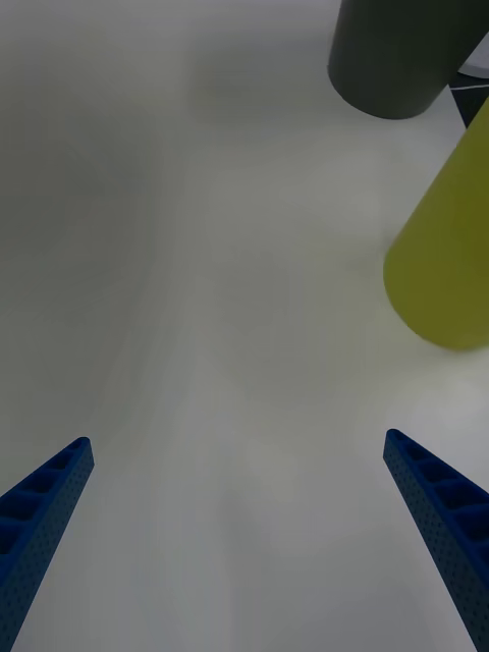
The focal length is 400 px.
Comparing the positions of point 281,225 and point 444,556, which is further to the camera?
point 281,225

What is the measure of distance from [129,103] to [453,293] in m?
0.427

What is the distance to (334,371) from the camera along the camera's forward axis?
40.7 centimetres

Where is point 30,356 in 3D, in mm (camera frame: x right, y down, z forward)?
(-186, 24, 353)

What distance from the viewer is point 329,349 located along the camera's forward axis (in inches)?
16.29

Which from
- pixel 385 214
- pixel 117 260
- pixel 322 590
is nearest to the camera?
pixel 322 590

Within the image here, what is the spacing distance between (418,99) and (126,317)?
1.549 ft

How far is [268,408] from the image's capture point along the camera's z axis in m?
0.379

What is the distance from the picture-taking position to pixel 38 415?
337 mm

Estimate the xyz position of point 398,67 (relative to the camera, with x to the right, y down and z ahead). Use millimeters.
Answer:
(189, -312, 472)

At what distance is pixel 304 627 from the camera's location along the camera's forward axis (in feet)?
1.066

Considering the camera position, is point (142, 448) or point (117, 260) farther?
point (117, 260)

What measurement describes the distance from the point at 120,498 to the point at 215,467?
82 millimetres

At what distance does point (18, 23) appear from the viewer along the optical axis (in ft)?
1.642

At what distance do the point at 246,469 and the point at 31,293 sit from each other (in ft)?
0.840

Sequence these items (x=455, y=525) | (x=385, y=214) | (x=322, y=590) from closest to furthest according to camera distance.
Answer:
(x=455, y=525) < (x=322, y=590) < (x=385, y=214)

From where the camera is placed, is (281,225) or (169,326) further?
(281,225)

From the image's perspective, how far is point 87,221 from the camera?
1.353 ft

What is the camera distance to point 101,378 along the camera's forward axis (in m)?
0.359

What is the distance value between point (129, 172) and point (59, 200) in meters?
0.083

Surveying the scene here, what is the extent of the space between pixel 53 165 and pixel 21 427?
0.909ft

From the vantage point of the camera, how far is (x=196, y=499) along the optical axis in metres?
0.340

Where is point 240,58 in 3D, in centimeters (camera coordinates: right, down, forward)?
(0.1, -37.1, 54.2)
